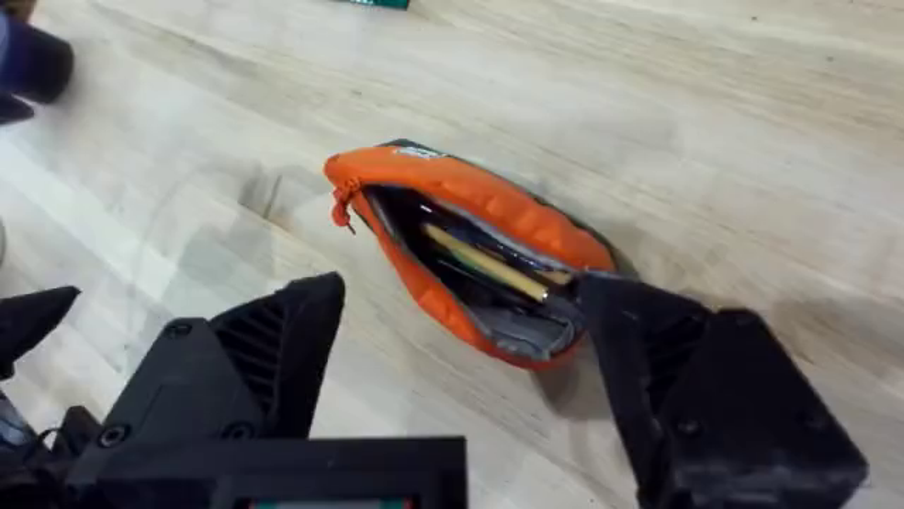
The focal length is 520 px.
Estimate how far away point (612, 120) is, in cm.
37.5
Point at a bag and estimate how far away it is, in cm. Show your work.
Position in the image: (488, 252)
Edge pixels: (421, 308), (496, 175)
Span in the image = sqrt((496 - 421)^2 + (308 - 175)^2) = 153 px
Real span: about 9.7 cm
Depth = focal length * real span / span in the image = 520 * 9.7 / 153 = 33.0 cm
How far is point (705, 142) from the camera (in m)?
0.346
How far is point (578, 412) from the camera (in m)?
0.357
